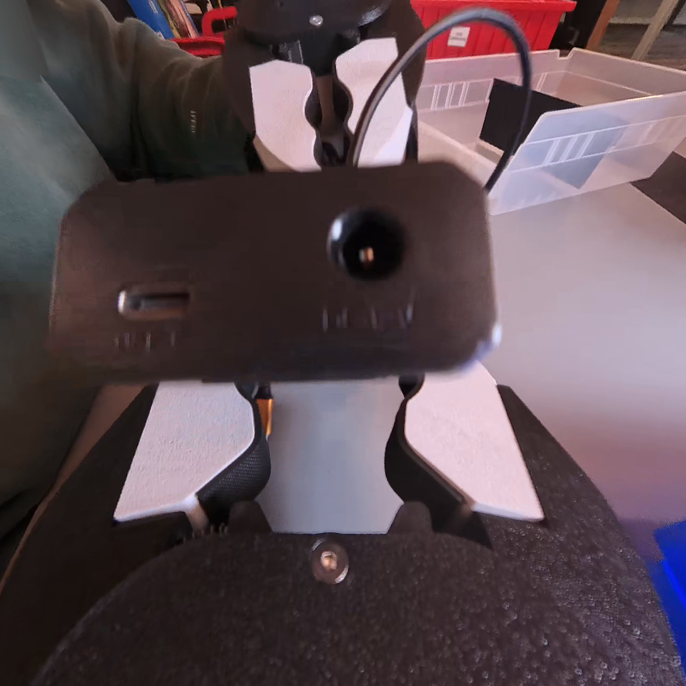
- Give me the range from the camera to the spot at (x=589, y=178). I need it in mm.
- It's 389mm away.
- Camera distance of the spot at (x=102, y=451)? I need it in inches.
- Around 2.7in.
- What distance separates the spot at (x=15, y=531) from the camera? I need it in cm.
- Roughly 15.8cm.
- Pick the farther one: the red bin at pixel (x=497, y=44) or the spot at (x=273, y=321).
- That's the red bin at pixel (x=497, y=44).
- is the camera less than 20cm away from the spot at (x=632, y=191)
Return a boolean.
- False
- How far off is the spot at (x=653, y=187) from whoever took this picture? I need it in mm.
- Roughly 428mm from the viewpoint.
